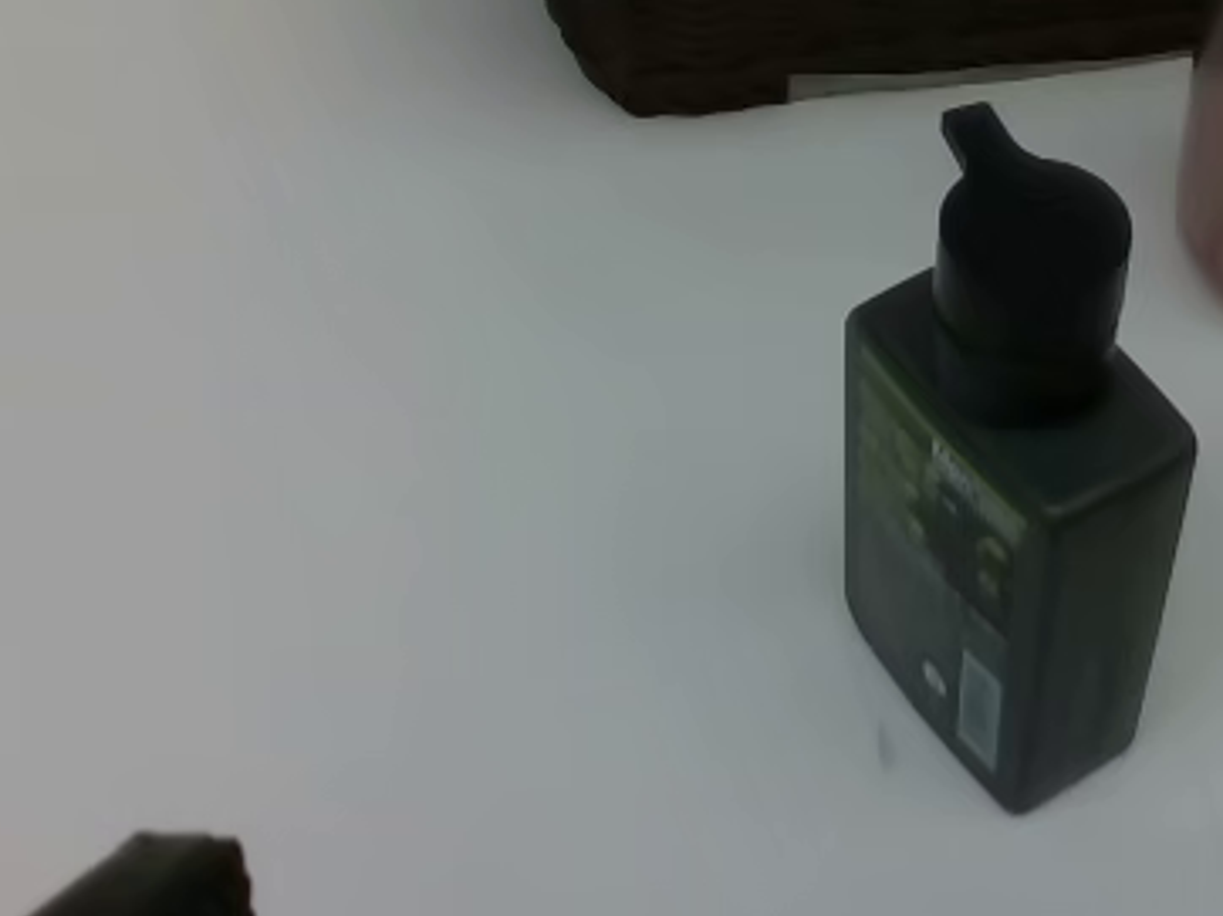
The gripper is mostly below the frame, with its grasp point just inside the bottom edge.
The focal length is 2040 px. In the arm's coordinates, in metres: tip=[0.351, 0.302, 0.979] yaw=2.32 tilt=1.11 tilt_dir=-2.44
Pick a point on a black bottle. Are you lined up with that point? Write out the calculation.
Black bottle: pixel (1018, 515)
Where the gripper would land if lowered vertically: below the image
Offset right in the image ≈ 0.036 m
Offset up in the image ≈ 0.146 m
Image right, in the arm's axes = (cos(yaw), sin(yaw)) = (cos(2.32), sin(2.32)) = (-0.681, 0.732)
Image up, in the arm's axes = (-sin(yaw), cos(yaw)) = (-0.732, -0.681)
Move = offset right · image right + offset up · image up = 0.036 · (-0.681, 0.732) + 0.146 · (-0.732, -0.681) = (-0.131, -0.073) m
Goal = tip + move = (0.351, 0.302) + (-0.131, -0.073) = (0.220, 0.229) m
Length of the move = √((-0.131)² + (-0.073)²) = 0.150 m
Lined up (within 0.02 m)? 0.150 ≥ 0.02, so no
